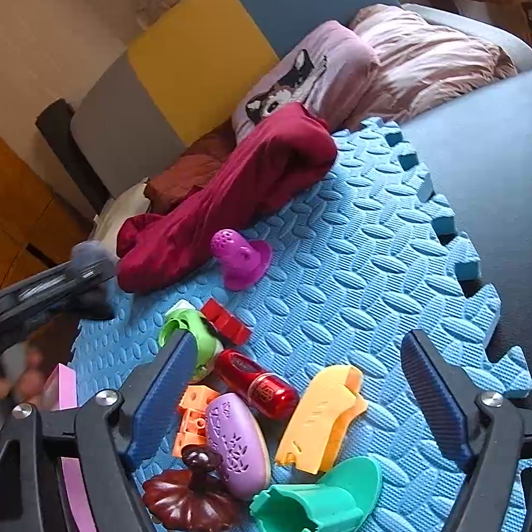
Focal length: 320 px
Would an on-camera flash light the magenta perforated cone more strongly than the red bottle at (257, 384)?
no
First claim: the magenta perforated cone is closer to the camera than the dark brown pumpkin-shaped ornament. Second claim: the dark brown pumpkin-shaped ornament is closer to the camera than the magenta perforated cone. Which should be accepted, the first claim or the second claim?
the second claim
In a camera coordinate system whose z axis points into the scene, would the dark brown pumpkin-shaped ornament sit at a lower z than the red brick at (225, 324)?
yes
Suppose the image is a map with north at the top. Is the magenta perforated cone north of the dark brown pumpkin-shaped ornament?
yes
